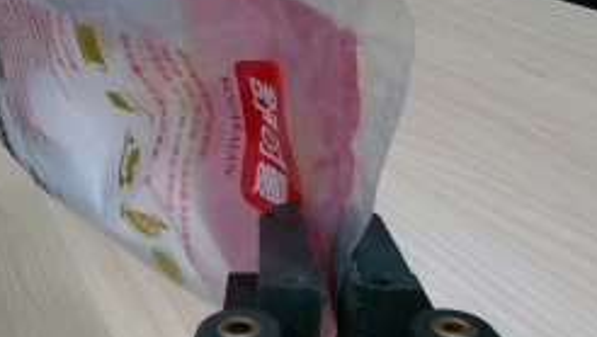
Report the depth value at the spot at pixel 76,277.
34.4 centimeters
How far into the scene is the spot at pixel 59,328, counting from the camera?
31.3 centimeters
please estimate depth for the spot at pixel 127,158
16.8 centimeters
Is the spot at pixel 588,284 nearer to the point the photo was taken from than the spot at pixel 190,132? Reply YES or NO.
NO
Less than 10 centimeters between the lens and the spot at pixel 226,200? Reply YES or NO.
NO
